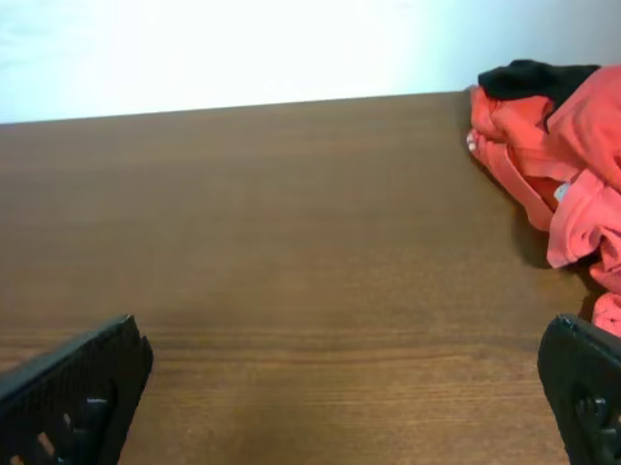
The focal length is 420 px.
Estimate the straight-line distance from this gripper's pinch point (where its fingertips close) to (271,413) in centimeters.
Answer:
16.9

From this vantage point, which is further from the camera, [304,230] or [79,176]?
[79,176]

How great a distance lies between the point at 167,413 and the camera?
25.4 centimetres

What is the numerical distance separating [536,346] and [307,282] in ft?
0.538

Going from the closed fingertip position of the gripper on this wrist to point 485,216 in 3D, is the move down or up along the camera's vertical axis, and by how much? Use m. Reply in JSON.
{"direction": "up", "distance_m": 0.049}

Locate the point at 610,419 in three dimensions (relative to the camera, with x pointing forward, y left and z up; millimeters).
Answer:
(71, -54, -34)

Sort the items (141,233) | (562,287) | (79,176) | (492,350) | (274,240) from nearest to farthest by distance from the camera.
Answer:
(492,350) → (562,287) → (274,240) → (141,233) → (79,176)

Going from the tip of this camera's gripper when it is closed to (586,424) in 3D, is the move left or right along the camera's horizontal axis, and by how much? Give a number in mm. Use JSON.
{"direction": "right", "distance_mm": 48}

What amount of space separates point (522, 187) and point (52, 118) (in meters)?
0.632

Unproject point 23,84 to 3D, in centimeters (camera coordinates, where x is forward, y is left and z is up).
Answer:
(60.0, 39.0, 20.3)

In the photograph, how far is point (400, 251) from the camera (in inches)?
13.29

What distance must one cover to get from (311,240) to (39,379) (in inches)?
11.54

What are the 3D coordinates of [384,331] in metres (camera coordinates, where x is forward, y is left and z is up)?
(0.280, -0.051, -0.067)

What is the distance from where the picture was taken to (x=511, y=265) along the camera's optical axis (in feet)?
1.022

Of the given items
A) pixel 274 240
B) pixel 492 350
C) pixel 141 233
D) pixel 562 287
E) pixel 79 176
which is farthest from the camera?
pixel 79 176

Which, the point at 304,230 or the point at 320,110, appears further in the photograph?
the point at 320,110

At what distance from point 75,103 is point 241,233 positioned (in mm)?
400

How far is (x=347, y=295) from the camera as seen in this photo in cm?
30.8

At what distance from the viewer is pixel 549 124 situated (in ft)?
1.196

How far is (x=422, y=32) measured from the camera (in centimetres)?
52.8

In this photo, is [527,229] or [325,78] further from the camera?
[325,78]

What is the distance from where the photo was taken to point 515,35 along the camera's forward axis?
522mm

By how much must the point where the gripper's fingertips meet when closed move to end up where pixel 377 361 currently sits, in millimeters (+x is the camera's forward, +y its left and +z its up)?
(169, -36, -47)

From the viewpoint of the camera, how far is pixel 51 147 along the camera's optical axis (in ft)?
1.839

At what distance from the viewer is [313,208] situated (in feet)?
1.302

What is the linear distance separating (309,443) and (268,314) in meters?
0.098

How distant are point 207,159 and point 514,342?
0.372 metres
